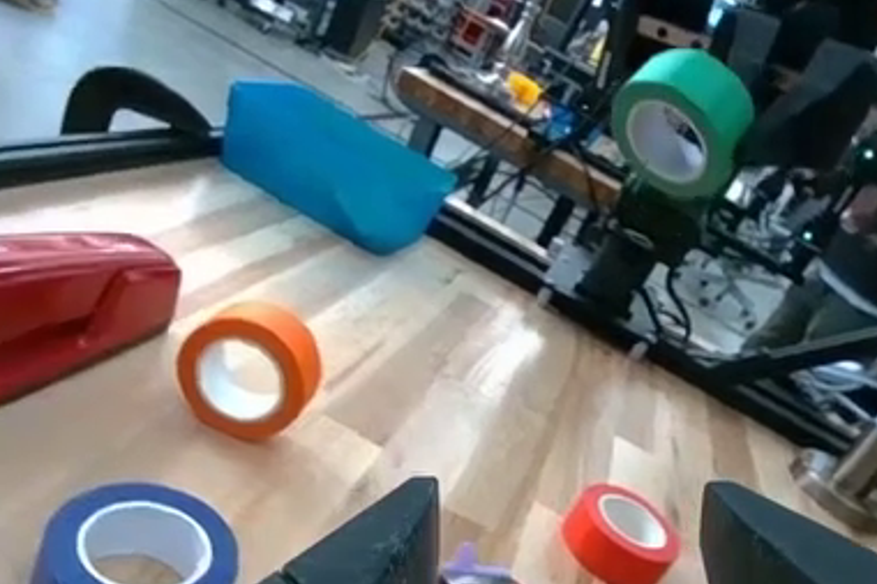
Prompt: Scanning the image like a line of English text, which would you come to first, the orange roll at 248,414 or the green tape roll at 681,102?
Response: The orange roll.

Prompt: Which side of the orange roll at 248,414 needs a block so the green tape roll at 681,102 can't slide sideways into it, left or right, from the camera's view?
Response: Right.

